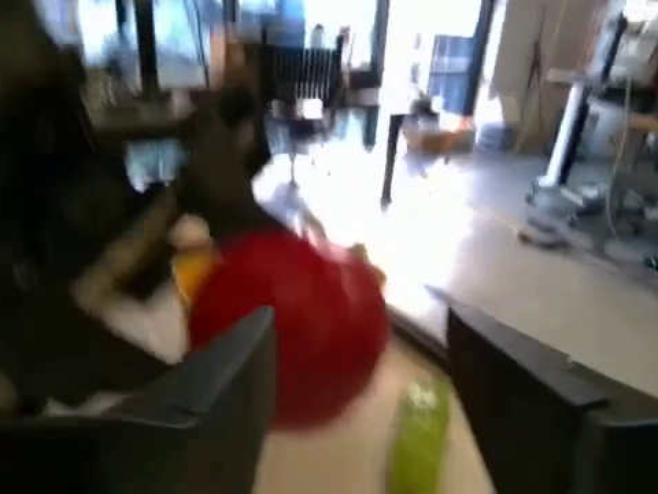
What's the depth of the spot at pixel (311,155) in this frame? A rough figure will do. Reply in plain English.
Maybe 4.0 m.
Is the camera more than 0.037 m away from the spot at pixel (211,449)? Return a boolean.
True
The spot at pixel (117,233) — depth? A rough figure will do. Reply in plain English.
Looks like 0.2 m.
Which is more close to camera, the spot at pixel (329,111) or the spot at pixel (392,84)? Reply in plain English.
I'd say the spot at pixel (329,111).
